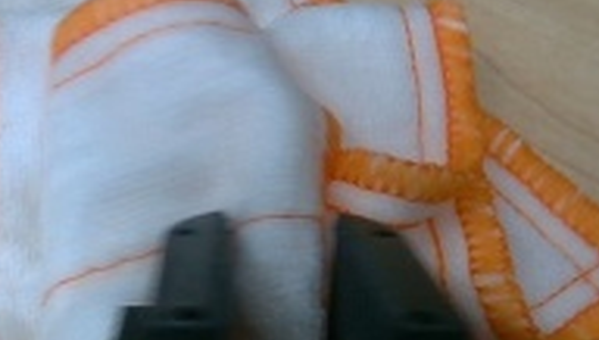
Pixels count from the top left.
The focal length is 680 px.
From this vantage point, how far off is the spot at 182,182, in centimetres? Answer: 10.3
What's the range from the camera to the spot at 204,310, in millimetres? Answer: 74
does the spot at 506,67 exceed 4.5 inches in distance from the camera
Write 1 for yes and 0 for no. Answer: 1
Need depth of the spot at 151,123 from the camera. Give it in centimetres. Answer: 10.7
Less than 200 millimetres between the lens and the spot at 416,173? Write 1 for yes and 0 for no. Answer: 1
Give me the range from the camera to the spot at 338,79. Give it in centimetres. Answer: 12.5
